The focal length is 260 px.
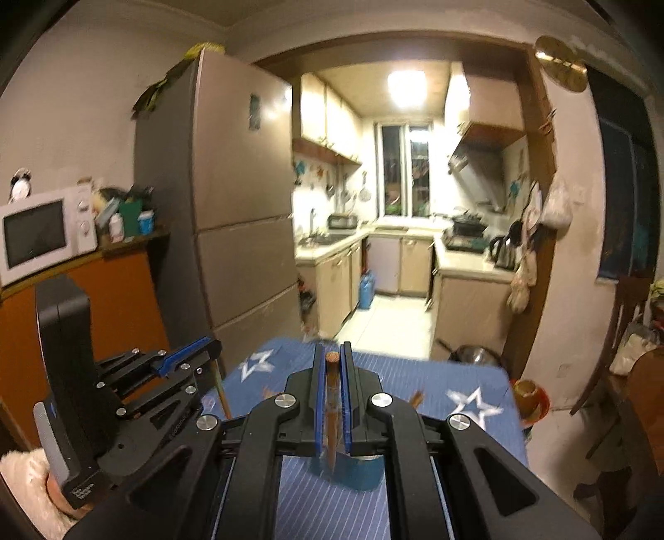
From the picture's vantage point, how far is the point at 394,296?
10.153 feet

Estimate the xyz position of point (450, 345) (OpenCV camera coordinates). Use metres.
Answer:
(0.787, 0.413, 1.521)

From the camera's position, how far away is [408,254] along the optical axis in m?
2.824

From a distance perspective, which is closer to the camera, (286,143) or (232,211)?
(232,211)

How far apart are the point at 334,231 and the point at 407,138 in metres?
1.631

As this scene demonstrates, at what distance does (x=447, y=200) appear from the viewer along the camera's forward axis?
9.548ft

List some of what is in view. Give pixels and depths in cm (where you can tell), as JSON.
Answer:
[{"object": "refrigerator", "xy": [236, 224], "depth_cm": 88.8}, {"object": "utensil holder", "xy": [348, 473], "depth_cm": 32.1}, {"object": "microwave", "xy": [42, 236]}, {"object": "table", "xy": [457, 382], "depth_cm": 58.9}]

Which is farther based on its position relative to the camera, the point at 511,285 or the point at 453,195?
the point at 453,195

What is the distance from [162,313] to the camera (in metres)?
1.011

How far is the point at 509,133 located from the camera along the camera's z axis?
3.519 ft

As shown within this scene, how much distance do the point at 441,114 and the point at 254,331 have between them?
3.243m

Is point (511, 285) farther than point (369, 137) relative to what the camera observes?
No

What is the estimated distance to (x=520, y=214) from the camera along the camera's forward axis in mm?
1298

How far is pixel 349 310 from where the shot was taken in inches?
98.96

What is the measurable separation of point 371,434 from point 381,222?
3.418 metres

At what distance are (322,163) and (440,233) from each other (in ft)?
5.315

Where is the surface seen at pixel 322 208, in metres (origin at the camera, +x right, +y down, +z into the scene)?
(-0.095, -0.892, 2.971)

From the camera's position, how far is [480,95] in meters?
0.981
